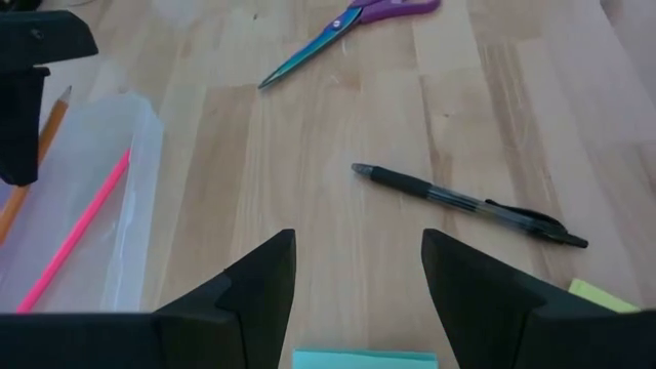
Is the closest approach of the TCP's axis to the black pen at (x=523, y=219) within 5 centimetres? True or false?
false
The pink pencil at (x=106, y=190), relative to the gripper: left side or right side?
left
If the hand keeps moving straight where it points, how far until the fingertips are level with the pink pencil at (x=106, y=190)? In cm, please. Roughly is fine. Write numbers in words.
fifteen centimetres
